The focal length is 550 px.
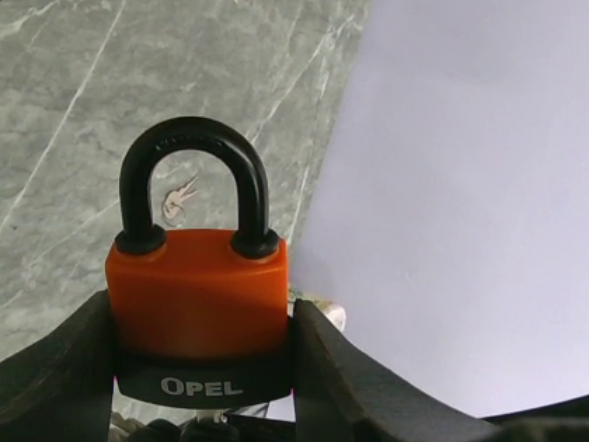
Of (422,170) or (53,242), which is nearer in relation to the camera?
(53,242)

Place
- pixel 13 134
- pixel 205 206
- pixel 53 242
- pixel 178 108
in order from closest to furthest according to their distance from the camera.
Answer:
pixel 13 134 → pixel 53 242 → pixel 178 108 → pixel 205 206

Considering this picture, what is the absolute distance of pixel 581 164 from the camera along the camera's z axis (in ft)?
2.075

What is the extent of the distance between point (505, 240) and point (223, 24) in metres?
0.413

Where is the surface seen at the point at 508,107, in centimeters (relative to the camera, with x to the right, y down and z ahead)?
(24.2, -12.9, 66.2)

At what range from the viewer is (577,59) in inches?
24.93

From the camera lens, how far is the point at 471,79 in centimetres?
67.7

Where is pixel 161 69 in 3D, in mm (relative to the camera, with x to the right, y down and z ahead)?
(-98, -112, 403)

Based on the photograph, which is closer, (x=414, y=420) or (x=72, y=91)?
(x=414, y=420)

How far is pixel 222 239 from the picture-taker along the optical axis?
0.409 ft

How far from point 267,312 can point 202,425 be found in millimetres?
62

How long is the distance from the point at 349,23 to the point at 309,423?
61.1 centimetres

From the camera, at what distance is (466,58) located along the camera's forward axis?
2.231ft

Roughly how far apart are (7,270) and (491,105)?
55.5 centimetres

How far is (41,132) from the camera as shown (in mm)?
326

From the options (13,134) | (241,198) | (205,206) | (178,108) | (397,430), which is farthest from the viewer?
(205,206)

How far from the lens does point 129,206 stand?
114 mm

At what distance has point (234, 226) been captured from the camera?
1.856 ft

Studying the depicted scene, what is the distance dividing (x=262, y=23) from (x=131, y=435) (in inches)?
15.90

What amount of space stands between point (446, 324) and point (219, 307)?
61.8 centimetres

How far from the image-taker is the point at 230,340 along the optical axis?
124 mm

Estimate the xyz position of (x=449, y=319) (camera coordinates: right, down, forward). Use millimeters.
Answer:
(188, 121, 693)

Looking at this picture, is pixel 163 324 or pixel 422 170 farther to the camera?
pixel 422 170
